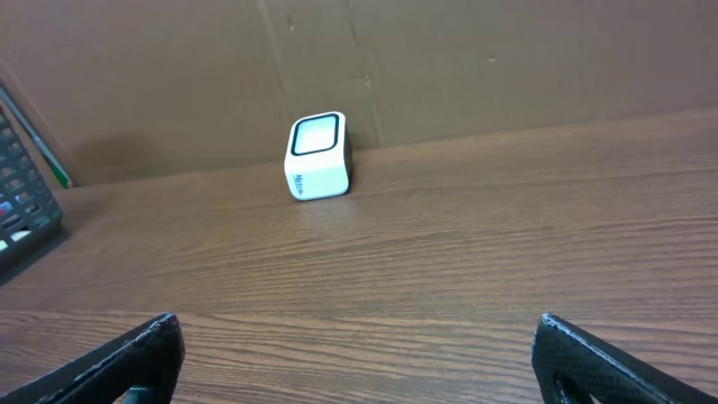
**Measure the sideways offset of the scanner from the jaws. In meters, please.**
0.056 m left

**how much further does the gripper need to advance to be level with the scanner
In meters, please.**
0.423 m

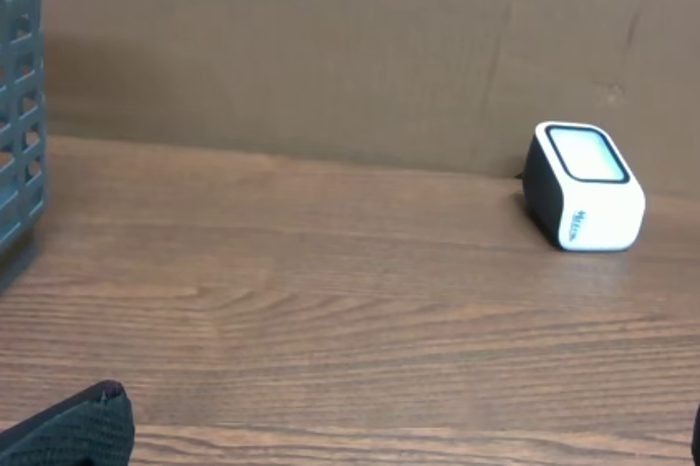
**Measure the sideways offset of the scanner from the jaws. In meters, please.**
0.170 m right

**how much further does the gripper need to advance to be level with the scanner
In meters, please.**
0.394 m

